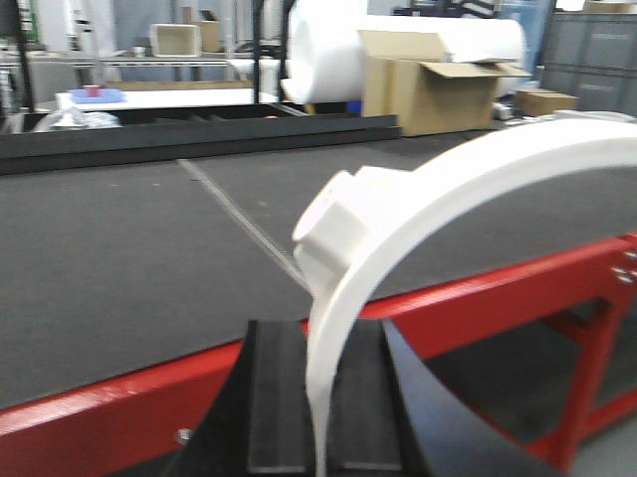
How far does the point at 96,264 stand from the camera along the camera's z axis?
774 mm

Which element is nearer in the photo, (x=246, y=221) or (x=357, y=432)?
(x=357, y=432)

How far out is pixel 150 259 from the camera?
0.792m

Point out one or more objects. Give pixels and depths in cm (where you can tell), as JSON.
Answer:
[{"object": "big white roll", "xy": [328, 51]}, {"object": "curved white strap", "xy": [478, 183], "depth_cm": 9.4}]

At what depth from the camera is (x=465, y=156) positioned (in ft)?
0.339

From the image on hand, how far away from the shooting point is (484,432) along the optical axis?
76 millimetres

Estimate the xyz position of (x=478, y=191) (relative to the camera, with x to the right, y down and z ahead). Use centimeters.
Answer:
(3.0, -0.6, 9.5)

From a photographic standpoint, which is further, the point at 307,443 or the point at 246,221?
the point at 246,221

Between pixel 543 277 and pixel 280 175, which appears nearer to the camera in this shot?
pixel 543 277

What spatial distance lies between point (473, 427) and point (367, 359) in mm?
28

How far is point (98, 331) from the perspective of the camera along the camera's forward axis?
0.611 m

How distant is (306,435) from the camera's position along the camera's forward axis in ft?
0.271

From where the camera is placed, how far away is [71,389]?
51.4 cm

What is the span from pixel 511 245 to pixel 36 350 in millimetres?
758

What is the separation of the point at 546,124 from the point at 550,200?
46.18 inches

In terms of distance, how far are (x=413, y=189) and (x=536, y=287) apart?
2.727 ft

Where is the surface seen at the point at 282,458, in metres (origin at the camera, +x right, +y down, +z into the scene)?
(-0.006, 0.037, 0.077)

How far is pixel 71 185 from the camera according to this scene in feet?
3.648
